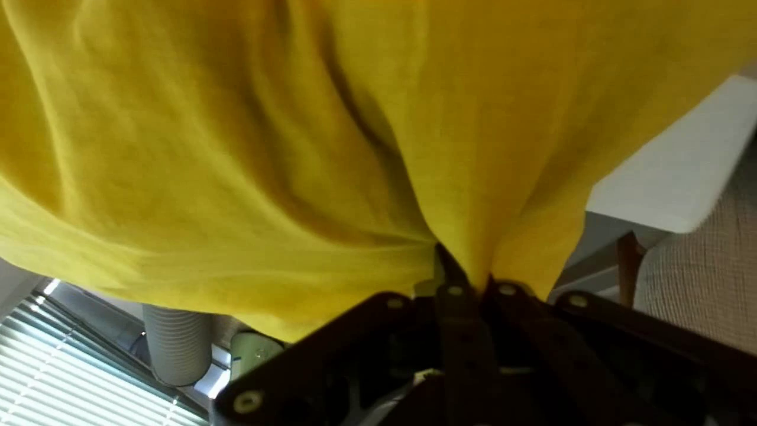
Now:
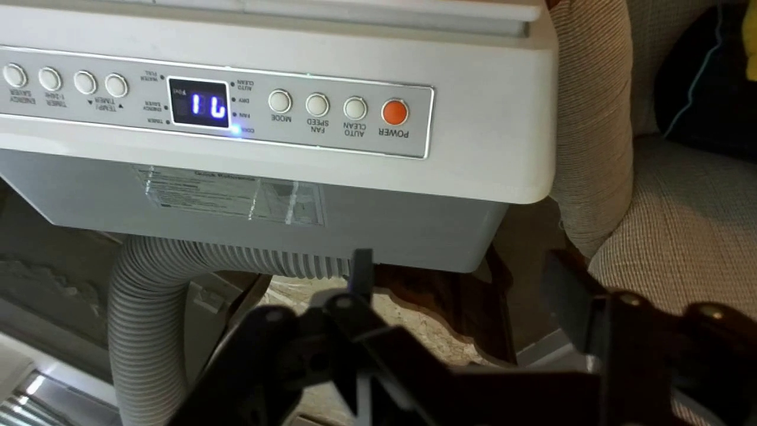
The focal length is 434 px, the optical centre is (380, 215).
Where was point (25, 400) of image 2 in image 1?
[42, 300]
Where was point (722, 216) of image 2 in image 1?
out of view
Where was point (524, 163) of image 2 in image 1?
[695, 198]
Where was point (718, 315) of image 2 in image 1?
on the gripper
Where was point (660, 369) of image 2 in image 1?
on the gripper
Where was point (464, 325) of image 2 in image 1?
hidden
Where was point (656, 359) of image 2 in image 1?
on the gripper
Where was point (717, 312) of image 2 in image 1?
on the gripper
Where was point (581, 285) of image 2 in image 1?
on the gripper
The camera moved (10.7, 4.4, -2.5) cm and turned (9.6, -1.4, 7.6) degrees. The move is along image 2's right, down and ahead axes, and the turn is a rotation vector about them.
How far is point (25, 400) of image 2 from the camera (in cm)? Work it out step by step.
In image 1: (42, 300)
Lens distortion: small
Corrected for the turn = (42, 300) rotated by (-9.6, 1.4, -7.6) degrees = (60, 422)
Disparity in x = 60 - 25 = 35 px
Pixels from centre = 60 - 380 = -320 px
Depth = (focal length * move right - pixels from centre * move ahead) / disparity = (434 * 10.7 - (-320) * (-2.5)) / 35 = (4643.8 - 800) / 35 = 3843.8 / 35 = 109.8 cm
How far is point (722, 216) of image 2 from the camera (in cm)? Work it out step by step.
In image 1: out of view, so can't triangulate
Depth ≈ 57.9 cm
